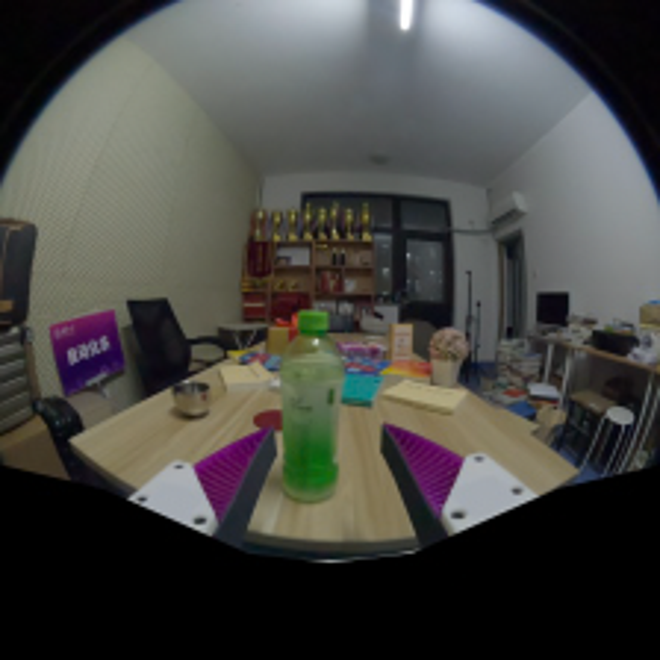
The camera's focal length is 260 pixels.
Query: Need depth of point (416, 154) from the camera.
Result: 2.66 meters
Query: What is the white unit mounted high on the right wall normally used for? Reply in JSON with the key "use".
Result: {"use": "cooling or heating the air in a room"}
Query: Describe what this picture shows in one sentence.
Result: A gripper with purple ribbed fingers is positioned around a green-capped plastic bottle on a wooden table in a cluttered office, with a shelf topped by a row of trophies in the background.
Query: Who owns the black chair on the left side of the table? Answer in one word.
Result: Unknown
